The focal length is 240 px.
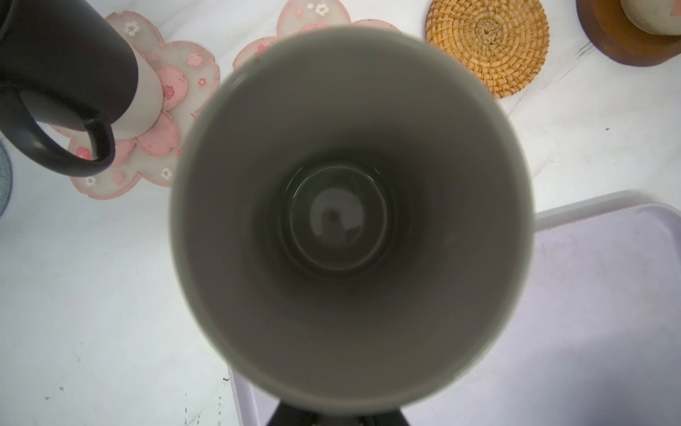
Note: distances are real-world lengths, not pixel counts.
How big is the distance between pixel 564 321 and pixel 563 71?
19.7 centimetres

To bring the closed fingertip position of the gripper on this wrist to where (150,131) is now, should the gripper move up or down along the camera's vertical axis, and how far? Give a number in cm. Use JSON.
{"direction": "up", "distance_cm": 11.1}

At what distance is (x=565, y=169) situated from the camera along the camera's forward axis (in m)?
0.202

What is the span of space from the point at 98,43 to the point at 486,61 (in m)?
0.279

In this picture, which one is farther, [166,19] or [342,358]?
[166,19]

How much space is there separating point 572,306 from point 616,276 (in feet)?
0.143

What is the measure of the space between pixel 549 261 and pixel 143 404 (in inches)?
13.75

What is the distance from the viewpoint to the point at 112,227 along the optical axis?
0.660 ft

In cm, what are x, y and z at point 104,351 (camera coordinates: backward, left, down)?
(-19.7, 19.2, 11.1)

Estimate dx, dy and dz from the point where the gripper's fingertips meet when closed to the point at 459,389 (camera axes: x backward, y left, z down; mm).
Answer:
(-97, -98, 86)

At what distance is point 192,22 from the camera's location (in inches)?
8.22

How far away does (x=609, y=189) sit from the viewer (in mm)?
201

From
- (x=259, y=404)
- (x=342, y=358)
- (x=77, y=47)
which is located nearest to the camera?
(x=342, y=358)

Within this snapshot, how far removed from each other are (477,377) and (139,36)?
1.288 feet

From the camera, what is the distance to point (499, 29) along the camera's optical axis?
0.203 metres

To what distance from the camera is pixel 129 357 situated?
196mm

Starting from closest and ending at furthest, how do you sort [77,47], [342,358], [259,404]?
[342,358], [77,47], [259,404]

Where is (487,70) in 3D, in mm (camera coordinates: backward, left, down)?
(-201, -127, -108)

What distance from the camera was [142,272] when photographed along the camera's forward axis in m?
0.199

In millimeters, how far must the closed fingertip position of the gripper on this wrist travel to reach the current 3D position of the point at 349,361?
38

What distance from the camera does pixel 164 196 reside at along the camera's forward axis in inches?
7.95

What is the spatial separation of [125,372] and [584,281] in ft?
1.253

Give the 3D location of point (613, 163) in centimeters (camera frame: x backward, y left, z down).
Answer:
(-20.2, -23.4, -3.5)

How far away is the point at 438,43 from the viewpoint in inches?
7.95

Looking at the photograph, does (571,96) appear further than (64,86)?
Yes

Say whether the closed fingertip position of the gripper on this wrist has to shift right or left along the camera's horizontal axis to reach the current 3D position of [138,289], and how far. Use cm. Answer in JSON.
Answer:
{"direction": "left", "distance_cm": 16.6}

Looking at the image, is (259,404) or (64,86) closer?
(64,86)
